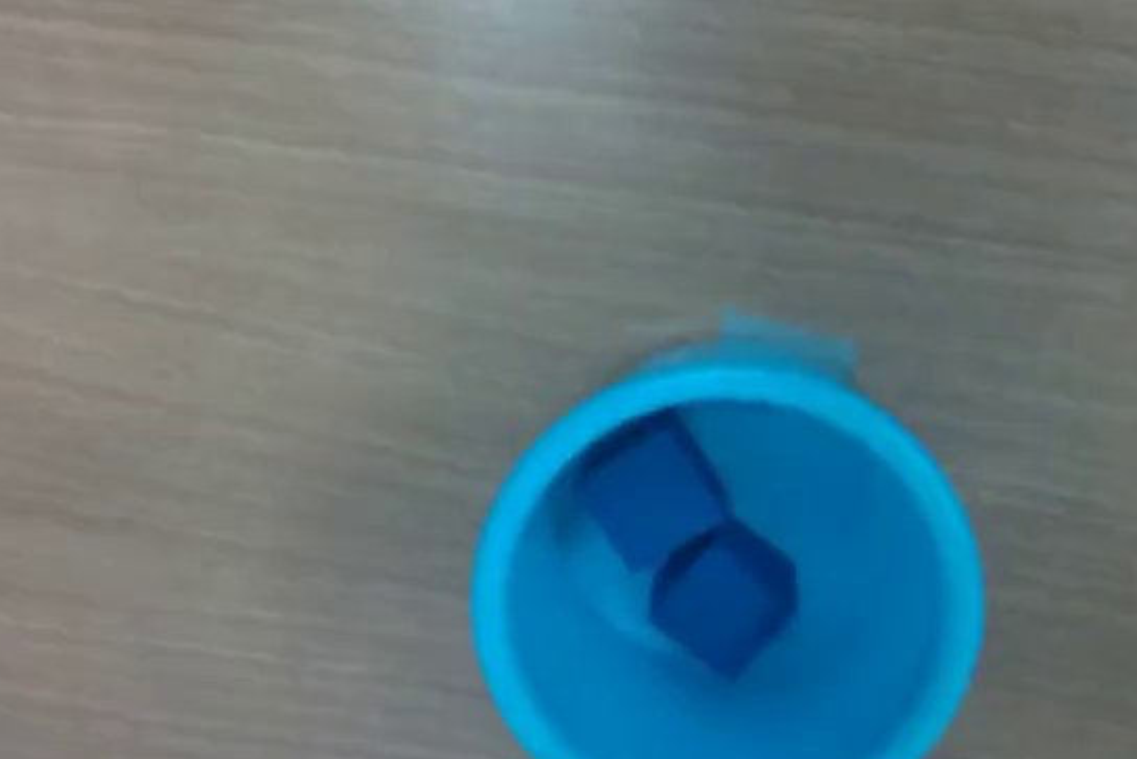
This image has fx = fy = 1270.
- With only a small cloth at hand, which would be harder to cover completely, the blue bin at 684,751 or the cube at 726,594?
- the blue bin
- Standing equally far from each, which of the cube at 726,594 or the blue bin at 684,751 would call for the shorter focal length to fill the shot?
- the blue bin
